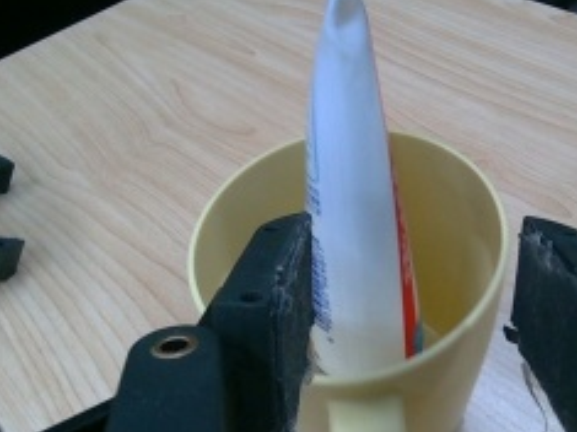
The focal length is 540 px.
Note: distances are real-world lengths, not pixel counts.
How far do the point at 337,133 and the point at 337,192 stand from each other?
0.015 meters

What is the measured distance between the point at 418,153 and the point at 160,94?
0.898 feet

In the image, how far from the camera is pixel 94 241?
0.311m

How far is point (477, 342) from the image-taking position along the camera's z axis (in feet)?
0.420

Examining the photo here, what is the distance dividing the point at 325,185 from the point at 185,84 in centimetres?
29.5

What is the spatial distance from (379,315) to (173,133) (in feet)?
0.845

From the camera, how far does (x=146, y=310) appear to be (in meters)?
0.270

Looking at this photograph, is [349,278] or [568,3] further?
[568,3]

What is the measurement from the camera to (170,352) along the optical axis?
72mm

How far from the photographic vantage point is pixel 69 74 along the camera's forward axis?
441 mm

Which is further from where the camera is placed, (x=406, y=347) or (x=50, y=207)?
(x=50, y=207)

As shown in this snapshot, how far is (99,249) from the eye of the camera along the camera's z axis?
306 millimetres

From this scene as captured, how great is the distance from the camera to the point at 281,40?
419mm

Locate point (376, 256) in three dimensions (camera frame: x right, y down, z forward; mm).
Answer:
(23, 10, 133)

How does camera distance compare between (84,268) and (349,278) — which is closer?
(349,278)

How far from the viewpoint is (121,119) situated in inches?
15.22

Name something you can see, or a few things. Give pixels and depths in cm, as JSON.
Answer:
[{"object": "mug", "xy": [259, 209], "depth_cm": 17.5}, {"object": "tube", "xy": [349, 177], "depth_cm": 12.5}]

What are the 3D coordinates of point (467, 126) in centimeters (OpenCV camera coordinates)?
(10.8, -5.4, 31.1)
